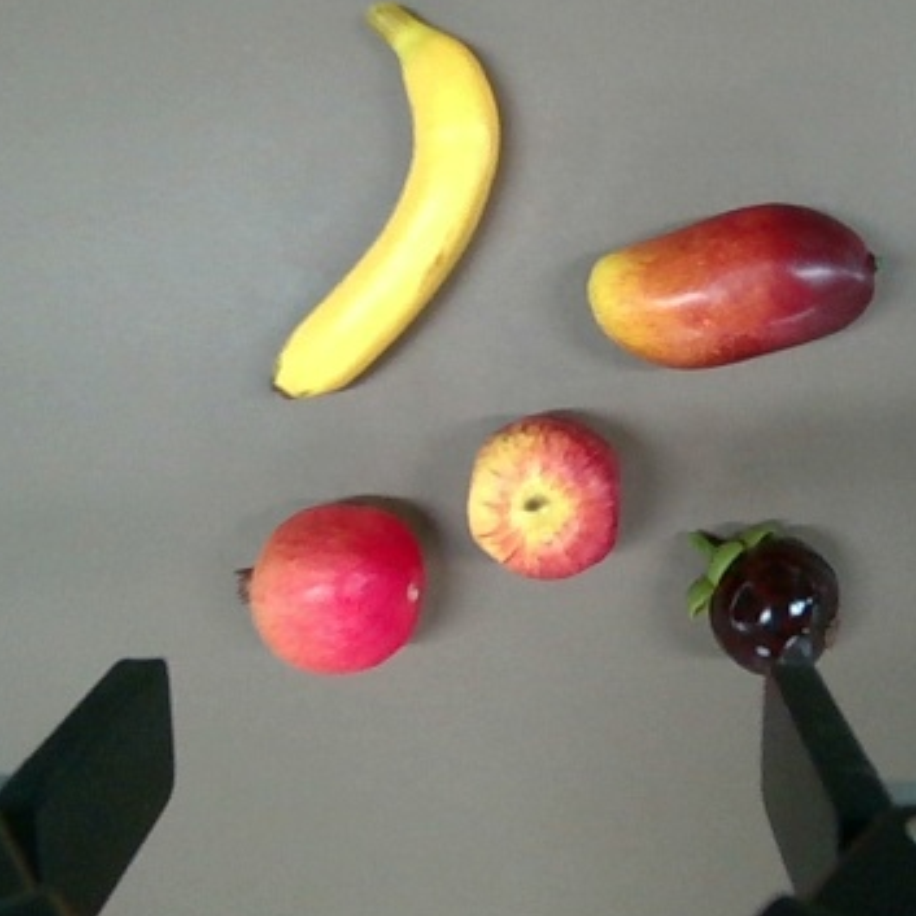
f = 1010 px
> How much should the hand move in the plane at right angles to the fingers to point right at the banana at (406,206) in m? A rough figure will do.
Jog 0.05 m to the left and 0.09 m up.
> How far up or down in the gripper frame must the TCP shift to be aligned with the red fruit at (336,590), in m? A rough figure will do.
The gripper's vertical error to the red fruit at (336,590), expressed in its own frame, is 0.07 m down.
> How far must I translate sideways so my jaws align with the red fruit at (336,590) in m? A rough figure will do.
Approximately 0.07 m to the left.
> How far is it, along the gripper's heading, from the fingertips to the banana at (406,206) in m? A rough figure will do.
Around 0.30 m to go.
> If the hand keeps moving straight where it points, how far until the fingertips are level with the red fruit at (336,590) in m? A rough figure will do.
0.27 m or so.
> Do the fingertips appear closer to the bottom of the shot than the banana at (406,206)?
Yes.
